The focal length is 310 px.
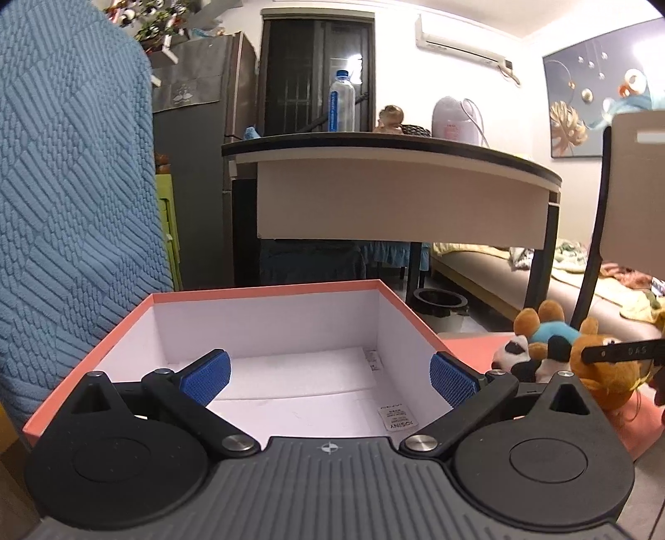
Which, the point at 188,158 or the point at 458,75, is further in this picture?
the point at 458,75

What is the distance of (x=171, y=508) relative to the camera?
0.122 feet

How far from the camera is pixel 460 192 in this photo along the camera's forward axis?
565mm

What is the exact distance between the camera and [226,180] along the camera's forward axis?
1.665 m

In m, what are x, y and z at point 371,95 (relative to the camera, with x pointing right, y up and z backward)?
(0.329, 1.460, -2.161)

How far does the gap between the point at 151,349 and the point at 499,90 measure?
9.999 ft

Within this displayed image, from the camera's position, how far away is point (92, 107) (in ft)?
0.768

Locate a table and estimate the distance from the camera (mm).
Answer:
(399,187), 557 mm

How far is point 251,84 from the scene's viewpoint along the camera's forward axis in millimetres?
1867

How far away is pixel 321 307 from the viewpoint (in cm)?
43.4

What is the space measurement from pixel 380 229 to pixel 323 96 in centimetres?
211.8

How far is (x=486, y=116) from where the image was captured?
2178 mm

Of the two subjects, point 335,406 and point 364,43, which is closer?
point 335,406

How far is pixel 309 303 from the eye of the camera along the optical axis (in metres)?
0.430

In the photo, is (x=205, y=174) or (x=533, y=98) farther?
(x=533, y=98)

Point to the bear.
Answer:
(599,370)

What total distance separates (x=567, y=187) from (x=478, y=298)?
134.9 cm

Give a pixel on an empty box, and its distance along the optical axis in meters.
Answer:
(266, 293), 0.419 meters

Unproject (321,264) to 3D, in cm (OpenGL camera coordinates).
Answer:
(-3.3, 5.6, -121.2)

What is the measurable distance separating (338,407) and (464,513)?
0.331 m
